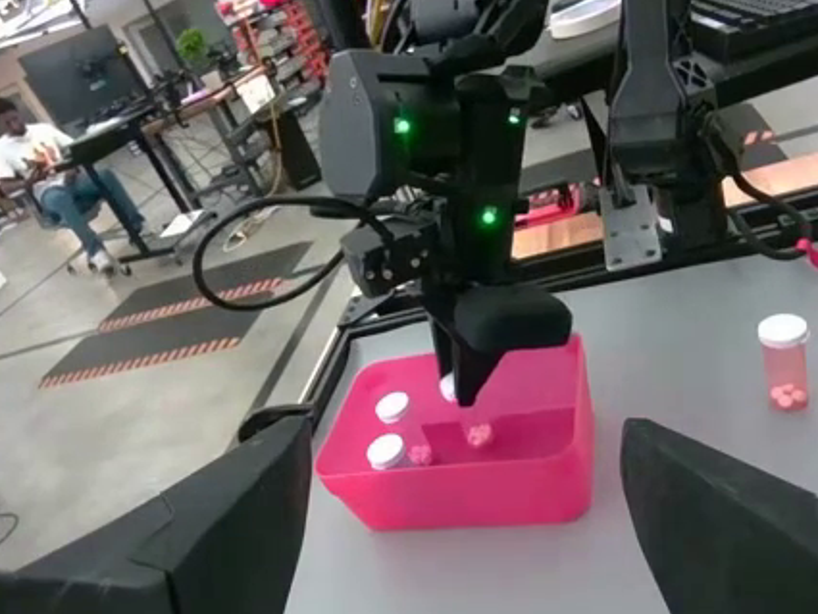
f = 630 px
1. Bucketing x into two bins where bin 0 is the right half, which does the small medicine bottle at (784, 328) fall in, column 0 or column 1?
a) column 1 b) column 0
b) column 0
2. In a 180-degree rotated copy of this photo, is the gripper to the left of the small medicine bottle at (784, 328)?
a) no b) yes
a) no
